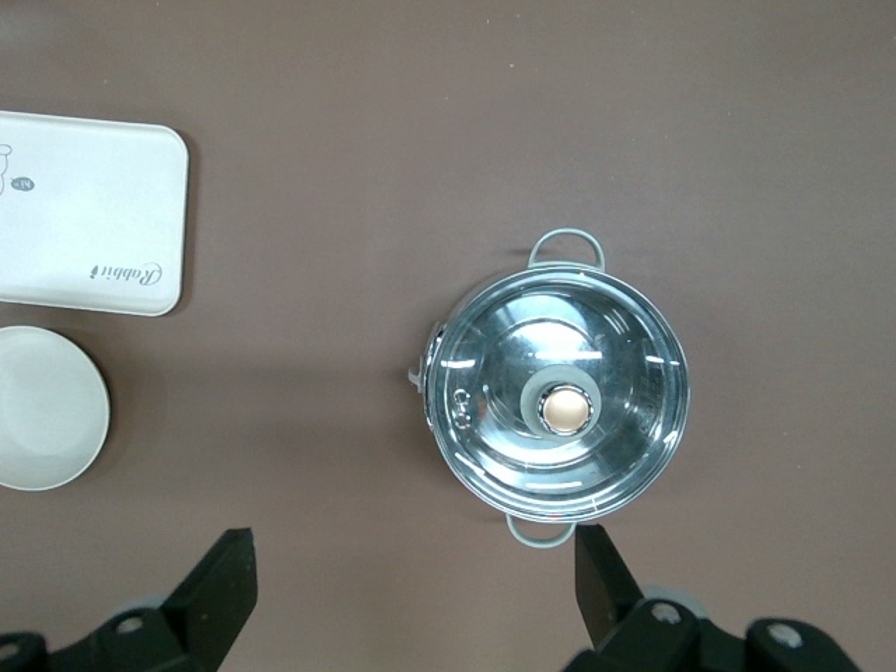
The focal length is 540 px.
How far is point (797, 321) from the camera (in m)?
0.615
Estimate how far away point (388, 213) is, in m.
0.625
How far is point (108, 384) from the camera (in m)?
0.657
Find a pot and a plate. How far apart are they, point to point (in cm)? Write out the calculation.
Pot: pixel (552, 377), depth ~ 46.9 cm
Plate: pixel (53, 398), depth ~ 65.3 cm
Difference in the image plane ~ 57.2 cm
Depth difference = 65.3 - 46.9 = 18.4 cm
Straight-line distance = sqrt(difference in the image plane**2 + depth difference**2) = sqrt(57.2**2 + 18.4**2) = 60.1 cm
